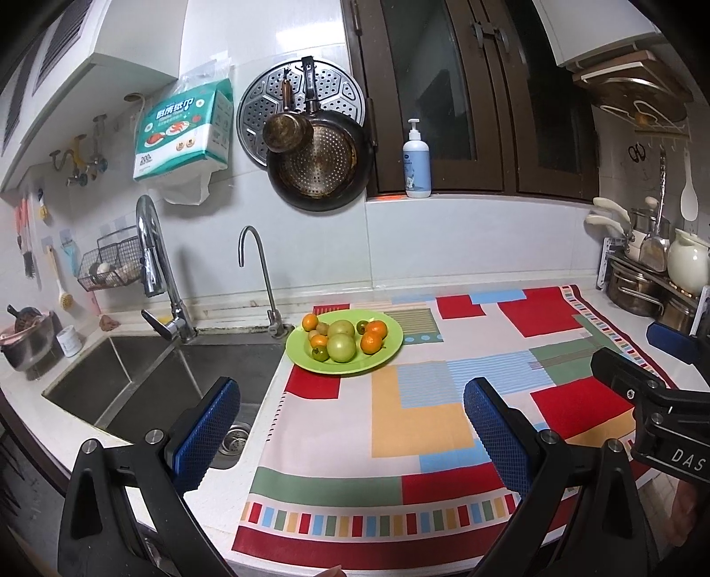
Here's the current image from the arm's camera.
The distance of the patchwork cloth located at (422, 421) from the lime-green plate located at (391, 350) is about 154 millimetres.
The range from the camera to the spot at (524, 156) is 550 millimetres.
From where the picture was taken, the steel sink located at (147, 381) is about 473 millimetres away.
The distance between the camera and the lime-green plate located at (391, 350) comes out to 460 millimetres.
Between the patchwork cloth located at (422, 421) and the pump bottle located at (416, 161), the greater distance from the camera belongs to the pump bottle.
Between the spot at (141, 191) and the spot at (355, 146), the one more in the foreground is the spot at (355, 146).
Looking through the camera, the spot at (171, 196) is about 528 millimetres away.
